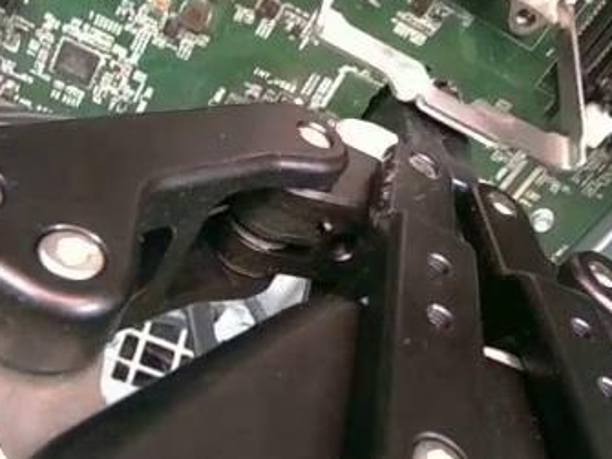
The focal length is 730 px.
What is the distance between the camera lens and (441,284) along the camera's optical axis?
88 millimetres

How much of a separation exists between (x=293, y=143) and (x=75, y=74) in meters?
0.121

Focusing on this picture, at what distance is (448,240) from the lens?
0.321 feet

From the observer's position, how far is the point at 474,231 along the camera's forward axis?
11.7 cm

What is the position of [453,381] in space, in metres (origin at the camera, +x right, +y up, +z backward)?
(0.015, -0.015, -0.074)

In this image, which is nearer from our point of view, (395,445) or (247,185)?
(395,445)

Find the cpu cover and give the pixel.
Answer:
(570, 72)

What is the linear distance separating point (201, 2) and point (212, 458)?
0.491ft

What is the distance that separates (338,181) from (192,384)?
0.054m

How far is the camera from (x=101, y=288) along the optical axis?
7.0 centimetres

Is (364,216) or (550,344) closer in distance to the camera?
(550,344)

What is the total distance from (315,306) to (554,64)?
0.139 m

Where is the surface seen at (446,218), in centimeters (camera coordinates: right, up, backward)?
(2.2, 0.2, -11.1)

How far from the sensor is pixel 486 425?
0.232ft

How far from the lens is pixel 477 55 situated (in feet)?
0.639

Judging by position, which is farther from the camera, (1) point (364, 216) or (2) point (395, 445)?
(1) point (364, 216)

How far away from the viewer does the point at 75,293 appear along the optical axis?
6.8cm

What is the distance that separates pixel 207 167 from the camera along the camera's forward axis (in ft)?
0.308
